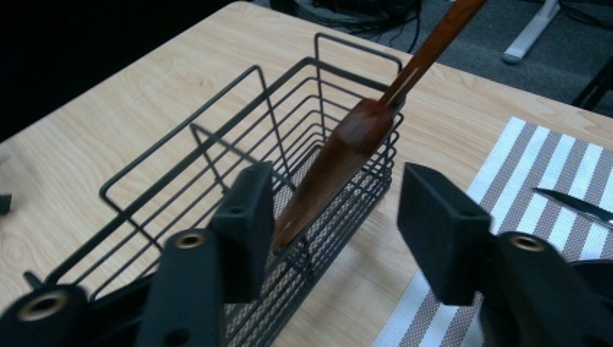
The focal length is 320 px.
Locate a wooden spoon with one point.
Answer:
(347,155)

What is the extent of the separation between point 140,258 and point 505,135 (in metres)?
0.38

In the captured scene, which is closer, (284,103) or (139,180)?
(139,180)

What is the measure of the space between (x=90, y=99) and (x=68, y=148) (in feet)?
0.31

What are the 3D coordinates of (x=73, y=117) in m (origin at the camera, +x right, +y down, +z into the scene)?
(-0.316, -0.075, 0.423)

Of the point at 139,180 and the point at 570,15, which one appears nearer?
the point at 139,180

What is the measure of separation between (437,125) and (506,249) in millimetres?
306

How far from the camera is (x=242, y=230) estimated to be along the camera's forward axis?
0.07m

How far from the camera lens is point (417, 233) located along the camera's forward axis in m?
0.09

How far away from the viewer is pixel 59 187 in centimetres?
35.1

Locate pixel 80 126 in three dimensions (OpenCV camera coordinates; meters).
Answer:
(-0.297, -0.061, 0.410)

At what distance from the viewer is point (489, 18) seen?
1.53 metres

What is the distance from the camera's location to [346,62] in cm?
42.9

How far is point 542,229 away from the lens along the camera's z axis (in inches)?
10.37

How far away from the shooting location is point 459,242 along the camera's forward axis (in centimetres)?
7.3

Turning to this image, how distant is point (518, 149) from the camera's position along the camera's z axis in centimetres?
31.4

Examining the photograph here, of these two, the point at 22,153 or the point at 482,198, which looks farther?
the point at 22,153

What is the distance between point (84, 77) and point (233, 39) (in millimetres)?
576
